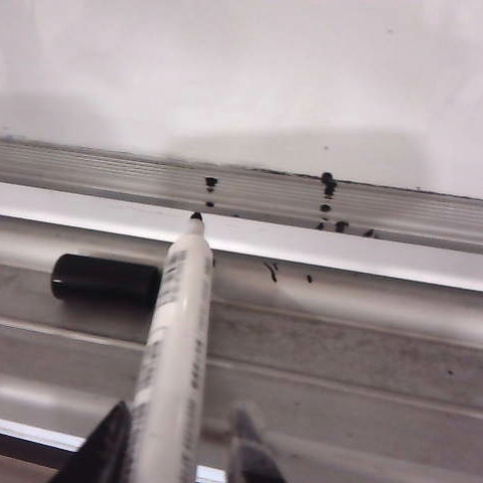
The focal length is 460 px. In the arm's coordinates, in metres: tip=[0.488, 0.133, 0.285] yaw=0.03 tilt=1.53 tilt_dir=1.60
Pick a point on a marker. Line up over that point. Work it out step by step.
Marker: at (175, 347)
Spot straight below the gripper: (176, 418)
Error right in the image ≈ 0.000 m
Error up in the image ≈ 0.008 m
Image right, in the arm's axes = (cos(yaw), sin(yaw)) = (cos(0.03), sin(0.03)) = (1.000, 0.030)
Image up, in the arm's axes = (-sin(yaw), cos(yaw)) = (-0.030, 1.000)
Move = error right × image right + error up × image up = 0.000 × (1.000, 0.030) + 0.008 × (-0.030, 1.000) = (0.000, 0.008) m
Target = tip + move = (0.488, 0.133) + (0.000, 0.008) = (0.488, 0.141) m
Length of the move = √(0.000² + 0.008²) = 0.008 m
Lined up to begin with (within 0.02 m)? 0.008 < 0.02, so yes
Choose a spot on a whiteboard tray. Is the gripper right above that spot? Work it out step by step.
Whiteboard tray: at (374, 333)
Spot straight below the gripper: (176, 418)
Error right in the image ≈ 0.054 m
Error up in the image ≈ 0.041 m
Image right, in the arm's axes = (cos(yaw), sin(yaw)) = (cos(0.03), sin(0.03)) = (1.000, 0.030)
Image up, in the arm's axes = (-sin(yaw), cos(yaw)) = (-0.030, 1.000)
Move = error right × image right + error up × image up = 0.054 × (1.000, 0.030) + 0.041 × (-0.030, 1.000) = (0.053, 0.043) m
Target = tip + move = (0.488, 0.133) + (0.053, 0.043) = (0.541, 0.176) m
Length of the move = √(0.053² + 0.043²) = 0.068 m
Lined up (within 0.02 m)? 0.068 ≥ 0.02, so no
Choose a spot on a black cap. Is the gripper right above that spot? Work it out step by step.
Black cap: at (105, 277)
Spot straight below the gripper: (176, 418)
Error right in the image ≈ -0.029 m
Error up in the image ≈ 0.056 m
Image right, in the arm's axes = (cos(yaw), sin(yaw)) = (cos(0.03), sin(0.03)) = (1.000, 0.030)
Image up, in the arm's axes = (-sin(yaw), cos(yaw)) = (-0.030, 1.000)
Move = error right × image right + error up × image up = -0.029 × (1.000, 0.030) + 0.056 × (-0.030, 1.000) = (-0.031, 0.055) m
Target = tip + move = (0.488, 0.133) + (-0.031, 0.055) = (0.457, 0.188) m
Length of the move = √((-0.031)² + 0.055²) = 0.063 m
Lined up (within 0.02 m)? 0.063 ≥ 0.02, so no
